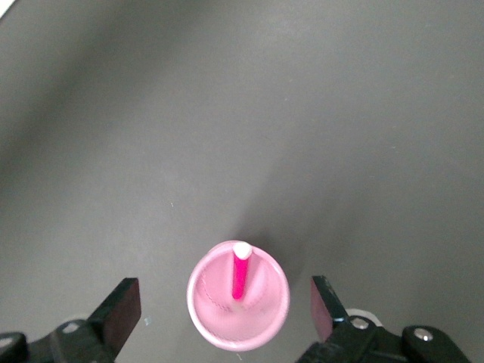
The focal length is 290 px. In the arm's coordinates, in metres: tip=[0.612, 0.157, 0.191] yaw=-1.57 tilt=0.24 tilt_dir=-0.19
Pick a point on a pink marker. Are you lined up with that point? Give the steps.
Pink marker: pixel (243, 249)
Going straight down, the gripper lands at: (229, 262)
Gap right in the picture ≈ 0.013 m
Gap up in the picture ≈ 0.019 m
Picture right, in the arm's axes = (cos(yaw), sin(yaw)) = (cos(-1.57), sin(-1.57)) = (0.001, -1.000)
Picture up, in the arm's axes = (-sin(yaw), cos(yaw)) = (1.000, 0.001)
Move = gap right * picture right + gap up * picture up = 0.013 * (0.001, -1.000) + 0.019 * (1.000, 0.001) = (0.019, -0.013) m
Target = tip + move = (0.612, 0.157) + (0.019, -0.013) = (0.631, 0.144) m
Length of the move = sqrt(0.019^2 + (-0.013)^2) = 0.023 m
Lined up (within 0.02 m)? 0.023 >= 0.02, so no
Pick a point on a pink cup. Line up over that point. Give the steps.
Pink cup: pixel (236, 325)
Going straight down, the gripper lands at: (229, 262)
Gap right in the picture ≈ 0.007 m
Gap up in the picture ≈ -0.058 m
Picture right, in the arm's axes = (cos(yaw), sin(yaw)) = (cos(-1.57), sin(-1.57)) = (0.001, -1.000)
Picture up, in the arm's axes = (-sin(yaw), cos(yaw)) = (1.000, 0.001)
Move = gap right * picture right + gap up * picture up = 0.007 * (0.001, -1.000) + (-0.058) * (1.000, 0.001) = (-0.058, -0.007) m
Target = tip + move = (0.612, 0.157) + (-0.058, -0.007) = (0.554, 0.150) m
Length of the move = sqrt((-0.058)^2 + (-0.007)^2) = 0.058 m
Lined up already (within 0.02 m)? 0.058 >= 0.02, so no
